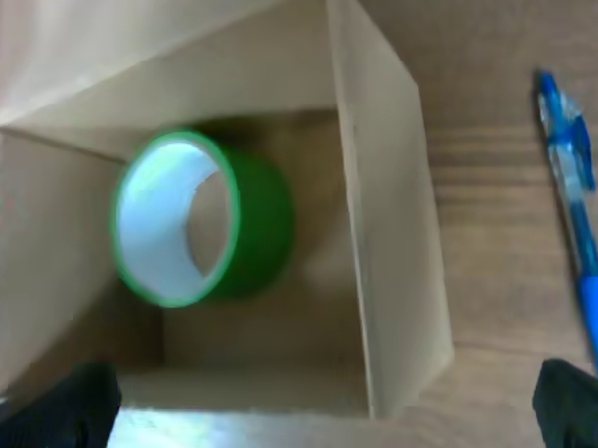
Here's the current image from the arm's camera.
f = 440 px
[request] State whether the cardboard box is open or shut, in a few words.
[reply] It is open.
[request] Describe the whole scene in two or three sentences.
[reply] An open cardboard box sits on a brown wooden surface with a green roll of tape inside it. A blue pen with a clear section lies on the surface to the right of the box. Dark gripper tips show at the bottom corners of the view.
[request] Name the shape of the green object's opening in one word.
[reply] Round
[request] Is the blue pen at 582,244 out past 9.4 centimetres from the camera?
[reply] Yep
